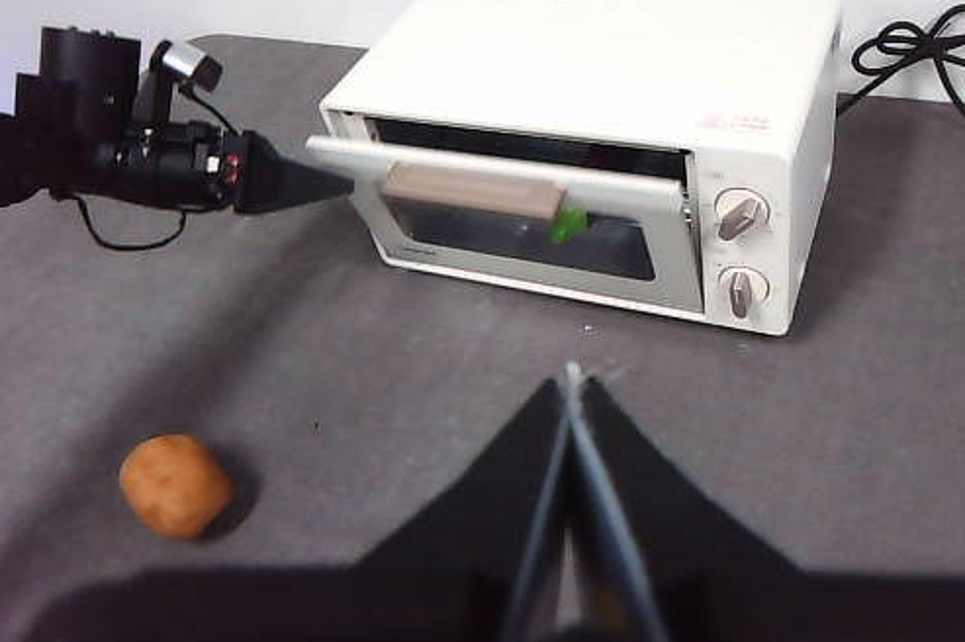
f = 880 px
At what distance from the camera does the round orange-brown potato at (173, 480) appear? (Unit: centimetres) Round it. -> Roughly 62 centimetres
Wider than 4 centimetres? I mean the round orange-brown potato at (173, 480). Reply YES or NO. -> YES
